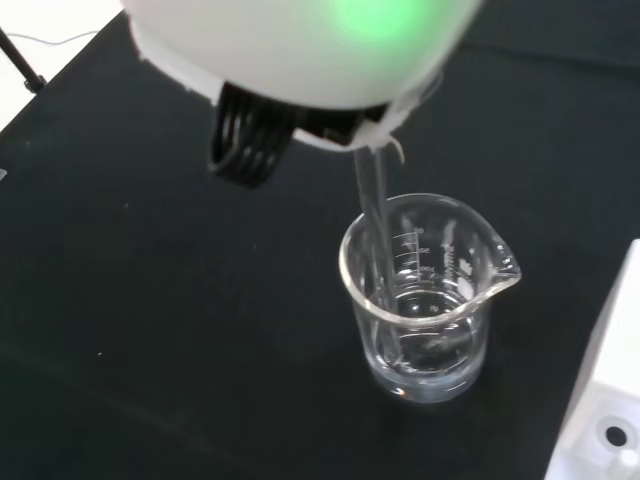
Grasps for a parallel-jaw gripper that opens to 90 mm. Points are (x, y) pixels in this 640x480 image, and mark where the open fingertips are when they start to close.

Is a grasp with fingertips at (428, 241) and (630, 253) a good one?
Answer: No

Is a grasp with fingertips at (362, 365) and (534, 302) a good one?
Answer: Yes

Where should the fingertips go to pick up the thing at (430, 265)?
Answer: [[338, 246], [527, 261]]

